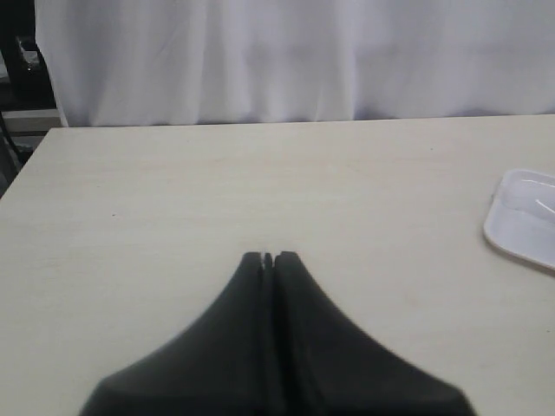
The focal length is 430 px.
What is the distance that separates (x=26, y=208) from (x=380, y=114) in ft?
1.743

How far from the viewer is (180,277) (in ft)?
1.284

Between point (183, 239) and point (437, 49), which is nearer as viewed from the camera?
point (183, 239)

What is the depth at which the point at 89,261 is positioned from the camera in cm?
40.8

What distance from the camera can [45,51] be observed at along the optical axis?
60.6 centimetres

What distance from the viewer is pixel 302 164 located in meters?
0.579

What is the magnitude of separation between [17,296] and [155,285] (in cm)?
11.5

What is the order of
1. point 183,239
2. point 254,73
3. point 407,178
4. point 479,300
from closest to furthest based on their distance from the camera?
1. point 479,300
2. point 183,239
3. point 407,178
4. point 254,73

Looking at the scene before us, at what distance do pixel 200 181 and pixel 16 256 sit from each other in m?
0.210

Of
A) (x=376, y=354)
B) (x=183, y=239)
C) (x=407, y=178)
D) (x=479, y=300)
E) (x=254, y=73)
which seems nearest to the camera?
(x=376, y=354)

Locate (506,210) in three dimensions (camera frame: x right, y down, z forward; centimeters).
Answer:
(26.3, 2.4, 49.0)

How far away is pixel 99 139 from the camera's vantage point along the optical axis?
0.633 metres

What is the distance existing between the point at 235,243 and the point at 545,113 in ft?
2.045

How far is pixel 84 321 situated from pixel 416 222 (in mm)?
340

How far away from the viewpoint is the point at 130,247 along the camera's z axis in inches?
16.79

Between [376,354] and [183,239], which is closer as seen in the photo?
[376,354]

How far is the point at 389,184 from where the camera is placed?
537 mm

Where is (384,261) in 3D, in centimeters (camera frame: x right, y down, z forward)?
(10.5, 7.0, 41.5)

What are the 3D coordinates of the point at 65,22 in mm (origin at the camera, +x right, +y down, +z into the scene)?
(-287, -228, 588)

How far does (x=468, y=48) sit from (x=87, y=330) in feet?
2.133

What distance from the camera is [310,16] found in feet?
2.023

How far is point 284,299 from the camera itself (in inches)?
3.63
